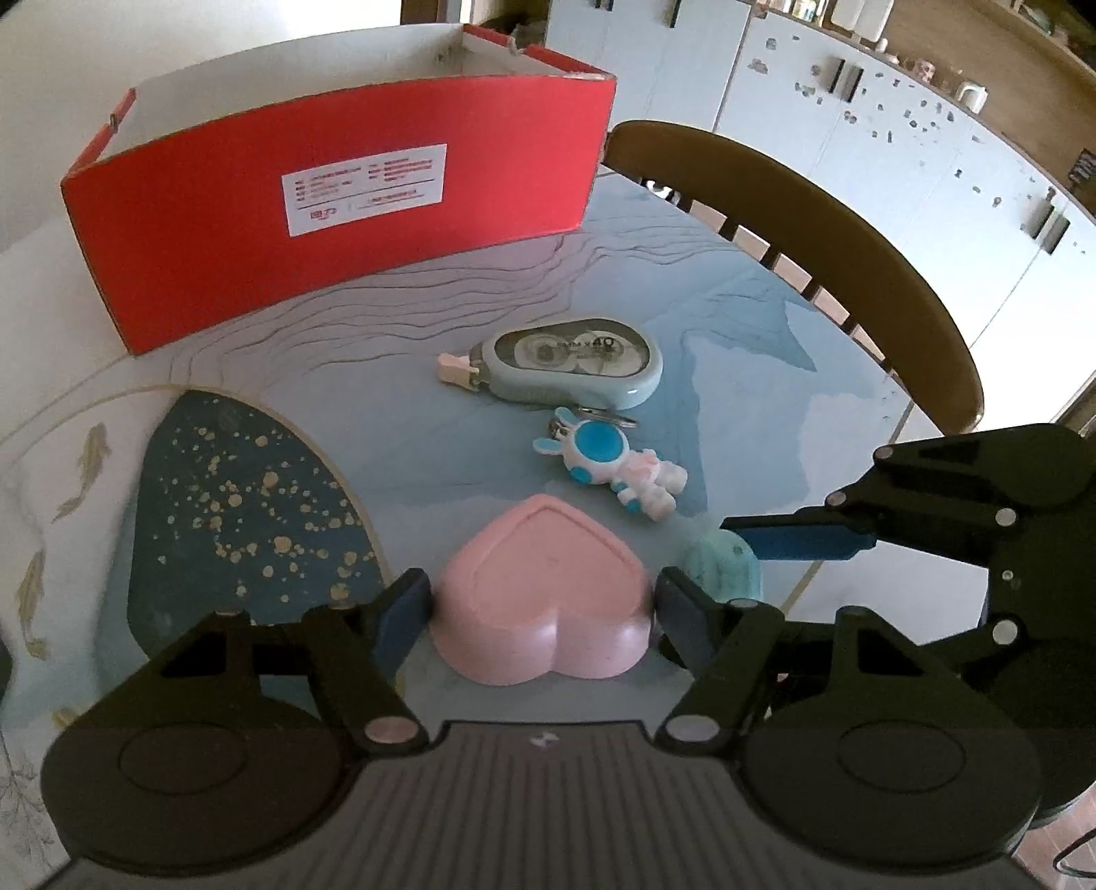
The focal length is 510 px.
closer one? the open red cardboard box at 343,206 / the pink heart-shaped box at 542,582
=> The pink heart-shaped box.
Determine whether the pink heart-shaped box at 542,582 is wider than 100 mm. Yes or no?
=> No.
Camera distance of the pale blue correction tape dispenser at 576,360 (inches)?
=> 8.7 in.
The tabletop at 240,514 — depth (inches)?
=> 6.7 in.
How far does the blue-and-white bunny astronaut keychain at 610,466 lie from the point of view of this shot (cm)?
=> 18.7 cm.
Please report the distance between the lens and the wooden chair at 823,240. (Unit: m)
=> 0.391 m.
